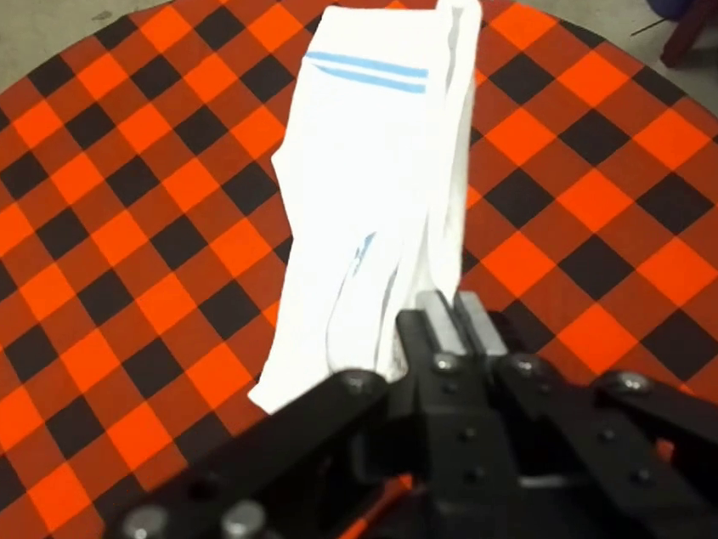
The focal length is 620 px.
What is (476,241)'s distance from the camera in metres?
0.521

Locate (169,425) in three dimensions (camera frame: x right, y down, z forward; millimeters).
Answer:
(-156, 128, 506)

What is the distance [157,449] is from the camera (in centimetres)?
50.1

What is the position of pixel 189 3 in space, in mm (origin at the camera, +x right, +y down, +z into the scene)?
(-175, -273, 632)

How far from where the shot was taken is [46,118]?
613 mm

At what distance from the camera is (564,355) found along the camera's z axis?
0.484 meters

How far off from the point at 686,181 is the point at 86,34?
60.72 inches

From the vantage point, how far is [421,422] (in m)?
0.114

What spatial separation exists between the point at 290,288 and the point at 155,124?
0.727 feet

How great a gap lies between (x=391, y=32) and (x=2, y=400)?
1.578 ft

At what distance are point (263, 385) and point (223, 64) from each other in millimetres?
317

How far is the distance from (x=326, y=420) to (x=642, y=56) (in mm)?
1493

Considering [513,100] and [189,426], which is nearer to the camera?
[189,426]

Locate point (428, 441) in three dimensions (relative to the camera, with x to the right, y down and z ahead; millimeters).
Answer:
(11, 27, 100)

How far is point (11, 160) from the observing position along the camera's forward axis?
60.4cm

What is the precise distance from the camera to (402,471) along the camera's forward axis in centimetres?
12.8

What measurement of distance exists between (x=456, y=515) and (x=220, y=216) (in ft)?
1.642

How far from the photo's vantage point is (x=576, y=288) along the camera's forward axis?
1.633ft

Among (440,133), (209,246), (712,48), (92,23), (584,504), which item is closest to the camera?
(584,504)

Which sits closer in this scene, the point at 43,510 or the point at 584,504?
the point at 584,504

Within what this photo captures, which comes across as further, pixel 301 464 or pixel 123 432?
pixel 123 432

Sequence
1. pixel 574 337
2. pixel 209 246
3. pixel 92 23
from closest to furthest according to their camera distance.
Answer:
pixel 574 337
pixel 209 246
pixel 92 23

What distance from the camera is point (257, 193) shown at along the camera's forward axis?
55.7 centimetres
